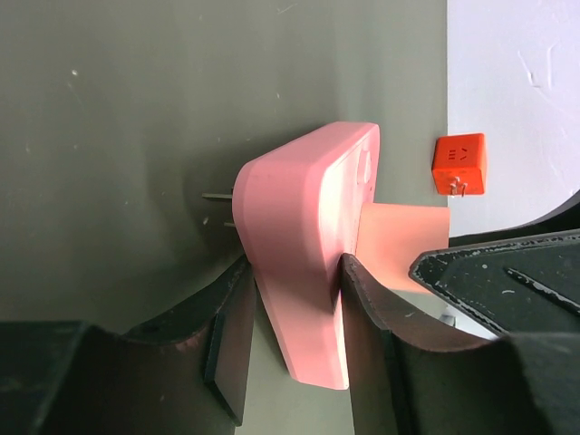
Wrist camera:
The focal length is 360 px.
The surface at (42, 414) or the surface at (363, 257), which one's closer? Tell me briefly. the surface at (42, 414)
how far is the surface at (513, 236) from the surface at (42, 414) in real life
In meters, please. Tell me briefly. Somewhere around 0.213m.
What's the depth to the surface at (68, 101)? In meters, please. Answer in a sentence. The surface at (68, 101) sits about 0.099m away.
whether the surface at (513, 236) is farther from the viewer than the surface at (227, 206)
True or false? true
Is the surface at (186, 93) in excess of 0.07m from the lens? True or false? true
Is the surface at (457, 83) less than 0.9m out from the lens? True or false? true
